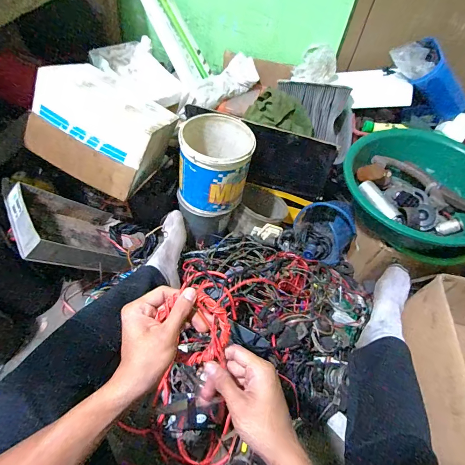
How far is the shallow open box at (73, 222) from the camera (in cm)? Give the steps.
Opposite edges: (3, 184), (126, 269)
Real span ≈ 38.4 cm
Span in the image = √((126 − 3)² + (269 − 184)²) = 150 px
Focal length ≈ 310 px
Distance from the camera = focal length × real span ÷ span in the image = 310 × 38.4 ÷ 150 = 79.4 cm
